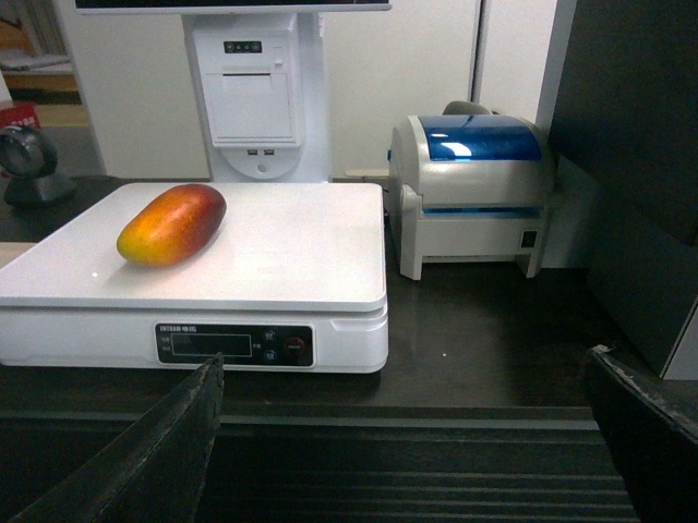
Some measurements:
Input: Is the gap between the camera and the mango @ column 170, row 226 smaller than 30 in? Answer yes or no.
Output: yes
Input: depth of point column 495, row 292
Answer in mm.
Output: 523 mm
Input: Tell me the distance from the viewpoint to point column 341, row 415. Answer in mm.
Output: 377 mm
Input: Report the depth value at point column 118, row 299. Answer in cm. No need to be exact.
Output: 36 cm
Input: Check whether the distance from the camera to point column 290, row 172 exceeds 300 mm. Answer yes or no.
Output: yes
